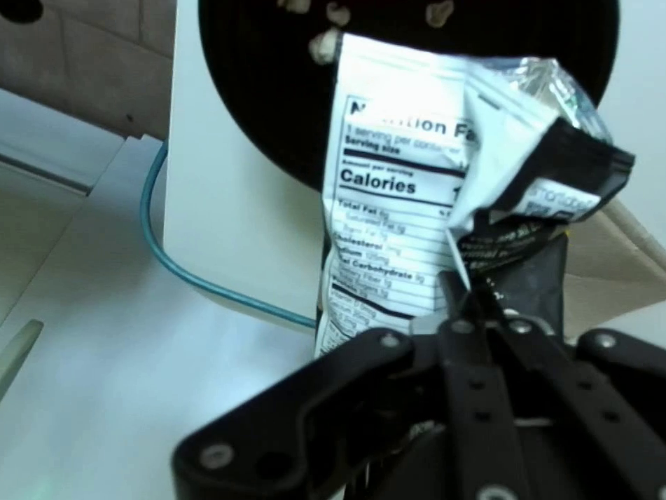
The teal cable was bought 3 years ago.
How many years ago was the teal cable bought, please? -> The teal cable was bought 3 years ago.
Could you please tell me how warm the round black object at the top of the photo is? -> I'm sorry, but its temperature can't be determined from the photo.
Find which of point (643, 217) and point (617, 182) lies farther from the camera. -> Point (643, 217)
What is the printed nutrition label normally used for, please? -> Informing people about a food's nutritional content.
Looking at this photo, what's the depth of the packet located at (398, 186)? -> 6.0 inches
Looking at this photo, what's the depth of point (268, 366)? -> 43.9 inches
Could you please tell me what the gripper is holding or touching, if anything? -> The gripper is holding a crumpled packet with a nutrition label printed on it.
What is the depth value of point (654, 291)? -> 14.9 inches
